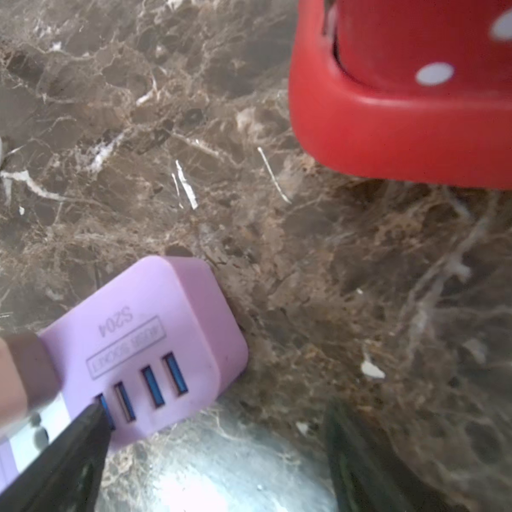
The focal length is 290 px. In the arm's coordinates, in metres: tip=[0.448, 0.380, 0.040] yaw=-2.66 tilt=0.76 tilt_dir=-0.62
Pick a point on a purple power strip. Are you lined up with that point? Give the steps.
Purple power strip: pixel (156, 322)
Spot straight below the gripper: (238, 401)
Gap right in the picture: about -0.016 m
Gap up in the picture: about 0.029 m
Picture right, in the arm's axes = (cos(yaw), sin(yaw)) = (cos(-2.66), sin(-2.66)) = (-0.886, -0.463)
Picture up, in the arm's axes = (-sin(yaw), cos(yaw)) = (0.463, -0.886)
Move = gap right * picture right + gap up * picture up = -0.016 * (-0.886, -0.463) + 0.029 * (0.463, -0.886) = (0.028, -0.018) m
Goal = tip + move = (0.448, 0.380) + (0.028, -0.018) = (0.476, 0.362) m
Distance to move = sqrt(0.028^2 + (-0.018)^2) = 0.033 m
Lined up (within 0.02 m)? 0.033 >= 0.02, so no
